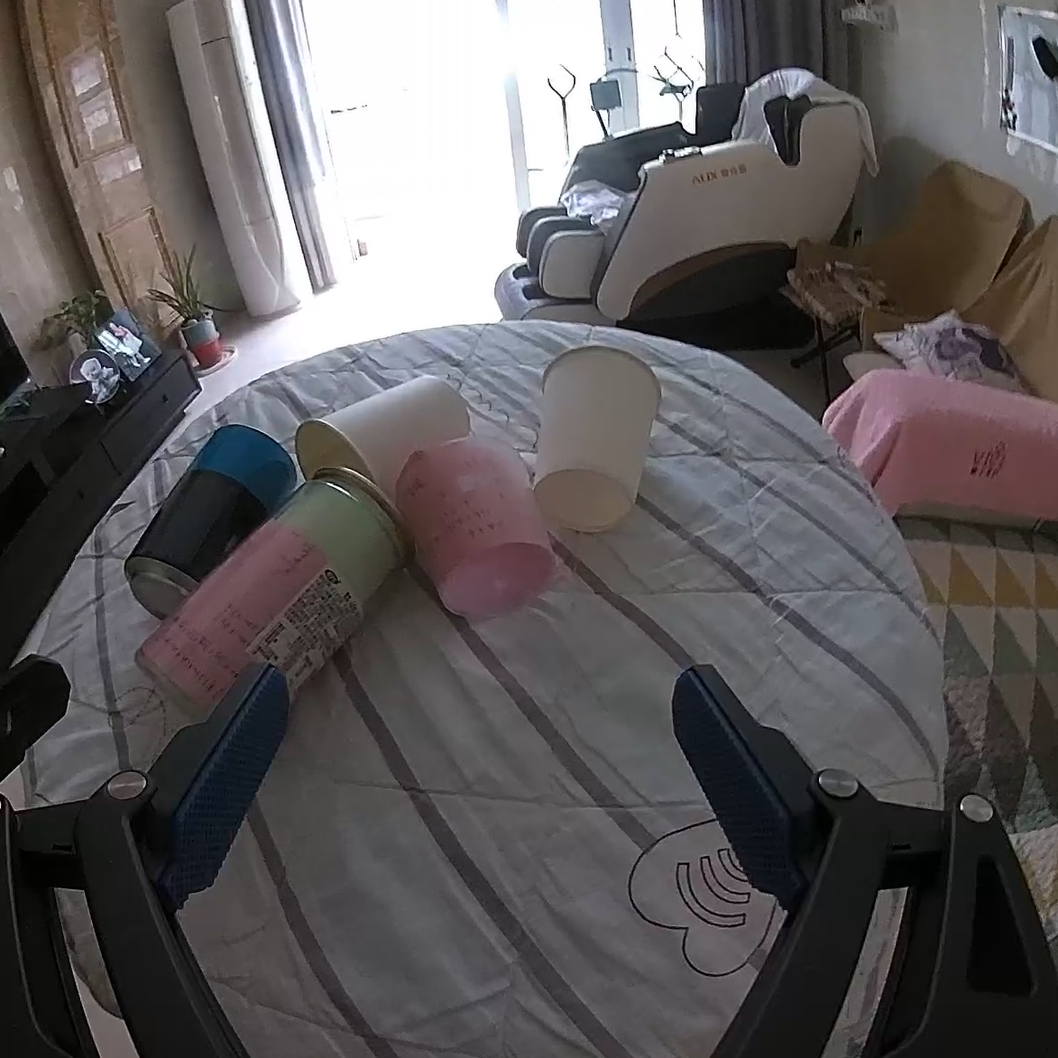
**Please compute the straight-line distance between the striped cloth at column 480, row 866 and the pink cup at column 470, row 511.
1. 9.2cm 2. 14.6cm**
2. 14.6cm

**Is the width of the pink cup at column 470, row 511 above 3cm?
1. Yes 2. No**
1. Yes

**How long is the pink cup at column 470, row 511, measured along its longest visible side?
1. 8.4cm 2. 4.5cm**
1. 8.4cm

